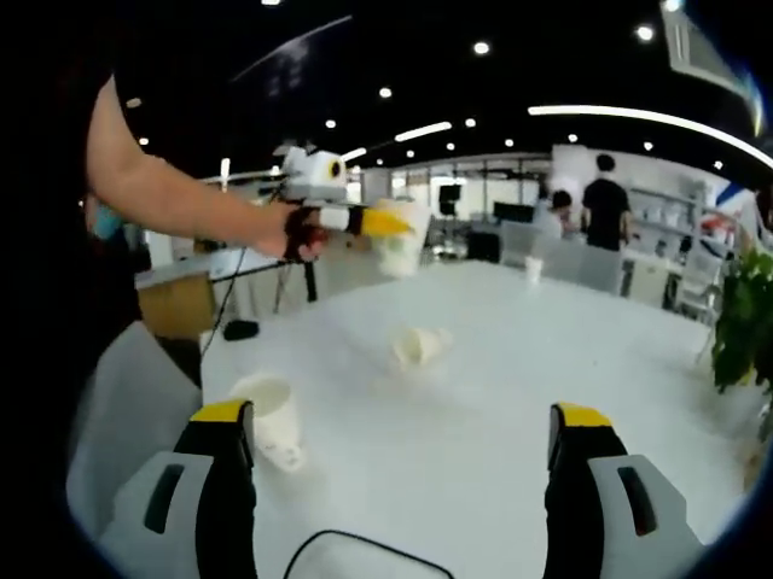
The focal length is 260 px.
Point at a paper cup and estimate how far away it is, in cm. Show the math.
Pixel: (399, 252)
Opposite edges: (401, 277), (403, 201)
Span in pixels = sqrt((403 - 401)^2 + (277 - 201)^2) = 76 px
Physical span ≈ 8.3 cm
Distance from the camera = focal length * physical span / span in pixels = 260 * 8.3 / 76 = 28.4 cm
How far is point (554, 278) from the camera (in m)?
0.98
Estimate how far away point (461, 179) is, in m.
5.60
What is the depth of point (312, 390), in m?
0.38
